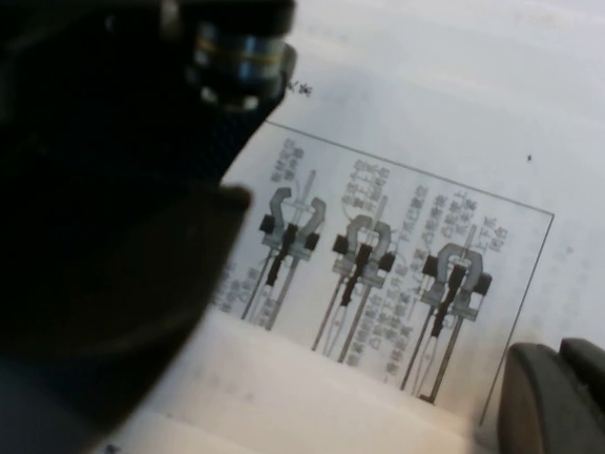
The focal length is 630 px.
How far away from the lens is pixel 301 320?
0.138 meters

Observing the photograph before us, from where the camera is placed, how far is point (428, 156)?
0.482ft

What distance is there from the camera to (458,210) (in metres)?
0.141

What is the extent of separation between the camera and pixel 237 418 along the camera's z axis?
0.433 ft

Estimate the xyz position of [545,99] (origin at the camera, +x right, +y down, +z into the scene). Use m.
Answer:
(0.056, -0.030, 0.149)

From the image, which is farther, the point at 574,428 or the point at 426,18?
the point at 426,18

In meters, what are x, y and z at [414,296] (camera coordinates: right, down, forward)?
(0.024, 0.015, 0.136)

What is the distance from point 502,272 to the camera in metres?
0.136

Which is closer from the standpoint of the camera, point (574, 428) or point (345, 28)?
point (574, 428)

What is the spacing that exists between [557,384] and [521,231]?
0.190 ft

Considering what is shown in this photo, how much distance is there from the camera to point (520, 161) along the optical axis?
144 mm

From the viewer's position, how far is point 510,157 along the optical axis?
5.68 inches

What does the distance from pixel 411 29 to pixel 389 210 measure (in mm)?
49

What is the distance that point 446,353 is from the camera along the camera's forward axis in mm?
132

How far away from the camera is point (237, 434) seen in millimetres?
131

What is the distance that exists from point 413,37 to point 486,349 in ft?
0.256

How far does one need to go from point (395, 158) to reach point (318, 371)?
2.04 inches

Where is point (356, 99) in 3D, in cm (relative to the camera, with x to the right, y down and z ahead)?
(1.3, -3.1, 15.4)

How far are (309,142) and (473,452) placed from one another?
0.077 m

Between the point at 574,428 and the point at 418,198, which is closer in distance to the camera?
the point at 574,428

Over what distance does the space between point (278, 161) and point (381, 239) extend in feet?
0.102
